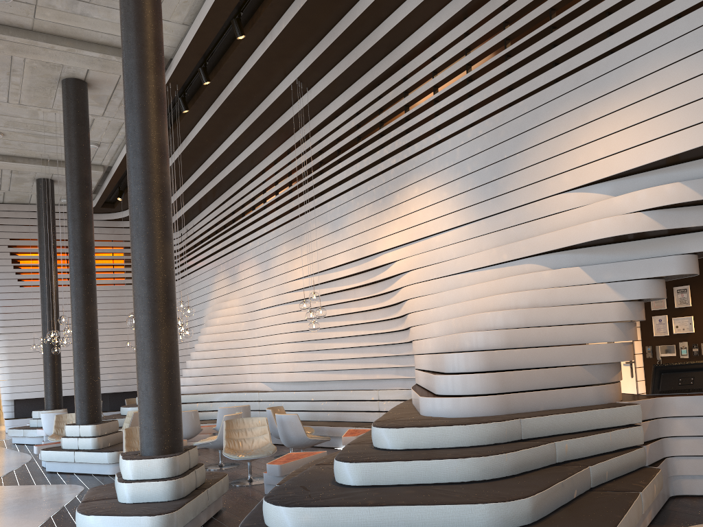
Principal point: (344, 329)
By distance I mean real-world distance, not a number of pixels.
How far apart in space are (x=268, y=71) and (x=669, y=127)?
19.8 ft

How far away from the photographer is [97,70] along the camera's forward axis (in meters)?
9.11

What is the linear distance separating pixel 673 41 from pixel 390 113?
3.95m

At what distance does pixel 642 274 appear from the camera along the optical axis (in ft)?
17.4

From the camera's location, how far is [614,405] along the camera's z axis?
5119 mm

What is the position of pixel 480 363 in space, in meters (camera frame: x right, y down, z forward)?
(1.15, 0.29, 5.12)

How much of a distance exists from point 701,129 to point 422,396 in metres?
2.99

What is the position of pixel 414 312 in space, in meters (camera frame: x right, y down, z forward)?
(0.91, -0.21, 7.90)

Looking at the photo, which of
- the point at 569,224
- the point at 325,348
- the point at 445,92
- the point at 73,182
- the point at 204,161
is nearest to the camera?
the point at 569,224

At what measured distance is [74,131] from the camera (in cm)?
924

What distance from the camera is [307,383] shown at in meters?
11.0

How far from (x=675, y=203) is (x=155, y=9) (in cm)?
483

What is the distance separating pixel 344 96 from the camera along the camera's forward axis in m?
8.98

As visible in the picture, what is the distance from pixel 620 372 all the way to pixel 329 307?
5.31 metres

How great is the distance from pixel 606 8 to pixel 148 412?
5.30 metres

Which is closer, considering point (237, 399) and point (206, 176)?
point (237, 399)

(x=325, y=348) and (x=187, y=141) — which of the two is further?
(x=187, y=141)

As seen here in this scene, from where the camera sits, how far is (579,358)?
527 centimetres

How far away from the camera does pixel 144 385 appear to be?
17.3 ft

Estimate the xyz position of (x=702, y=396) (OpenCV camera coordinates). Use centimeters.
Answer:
(321, 61, 543)

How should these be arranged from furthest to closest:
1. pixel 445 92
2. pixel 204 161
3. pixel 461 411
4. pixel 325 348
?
1. pixel 204 161
2. pixel 325 348
3. pixel 445 92
4. pixel 461 411

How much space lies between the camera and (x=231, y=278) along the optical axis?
526 inches

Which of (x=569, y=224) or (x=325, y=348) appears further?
(x=325, y=348)
